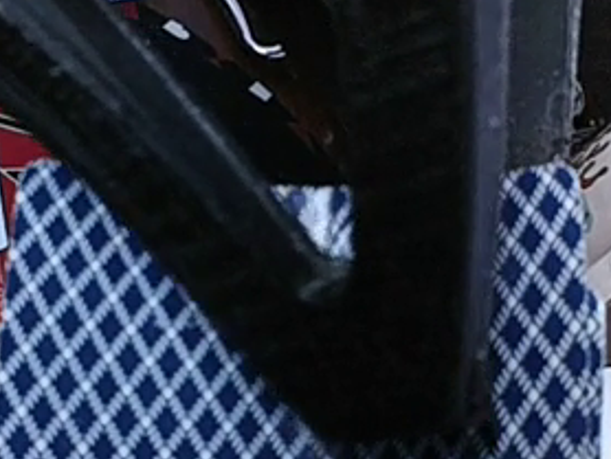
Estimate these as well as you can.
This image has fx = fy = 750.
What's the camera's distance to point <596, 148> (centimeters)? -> The camera is 36.6cm from point <596, 148>.
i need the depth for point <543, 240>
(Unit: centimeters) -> Around 6.6cm.
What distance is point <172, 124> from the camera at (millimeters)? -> It's about 62mm away.
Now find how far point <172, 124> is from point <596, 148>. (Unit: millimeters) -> Straight line: 346mm.
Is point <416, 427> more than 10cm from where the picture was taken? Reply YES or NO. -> NO.
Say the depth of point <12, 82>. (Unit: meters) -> About 0.060m from the camera.
